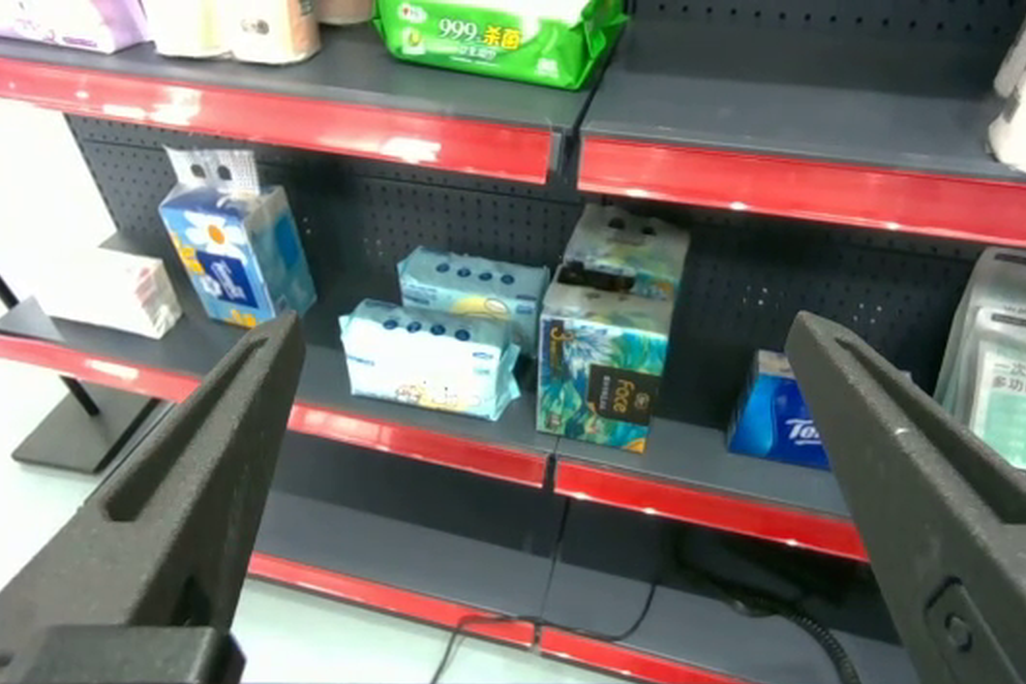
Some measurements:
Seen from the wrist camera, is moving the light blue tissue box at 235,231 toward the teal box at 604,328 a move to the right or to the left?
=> Right
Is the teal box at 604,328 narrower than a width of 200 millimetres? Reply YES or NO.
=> YES
